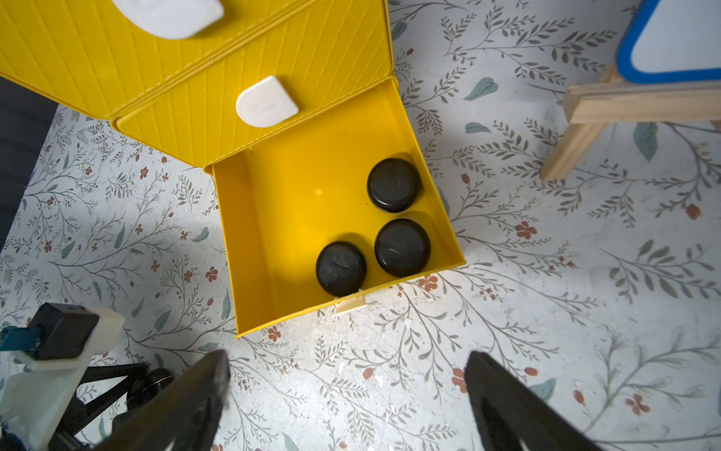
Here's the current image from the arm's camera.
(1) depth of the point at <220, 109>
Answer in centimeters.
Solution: 17.7 centimeters
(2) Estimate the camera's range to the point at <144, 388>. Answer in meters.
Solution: 0.271 meters
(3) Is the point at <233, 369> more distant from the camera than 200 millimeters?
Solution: yep
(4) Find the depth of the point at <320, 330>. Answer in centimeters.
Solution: 25.3 centimeters
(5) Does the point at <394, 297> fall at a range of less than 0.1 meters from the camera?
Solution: nope
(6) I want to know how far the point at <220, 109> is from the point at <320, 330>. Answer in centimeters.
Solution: 20.0 centimeters
